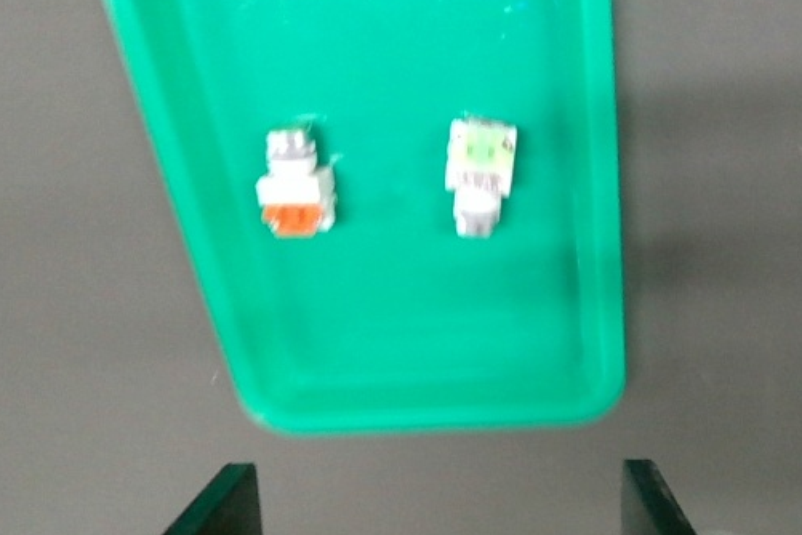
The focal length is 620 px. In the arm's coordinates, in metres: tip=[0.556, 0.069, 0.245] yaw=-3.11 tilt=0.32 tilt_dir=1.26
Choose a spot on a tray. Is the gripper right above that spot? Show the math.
Tray: at (415, 341)
Going straight down, the gripper lands at: (508, 218)
Gap right in the image ≈ -0.065 m
Gap up in the image ≈ -0.091 m
Image right, in the arm's axes = (cos(yaw), sin(yaw)) = (cos(-3.11), sin(-3.11)) = (-1.000, -0.032)
Image up, in the arm's axes = (-sin(yaw), cos(yaw)) = (0.032, -1.000)
Move = gap right · image right + gap up · image up = -0.065 · (-1.000, -0.032) + (-0.091) · (0.032, -1.000) = (0.062, 0.093) m
Target = tip + move = (0.556, 0.069) + (0.062, 0.093) = (0.618, 0.162) m
Distance to move = √(0.062² + 0.093²) = 0.112 m
Lined up (within 0.02 m)? 0.112 ≥ 0.02, so no
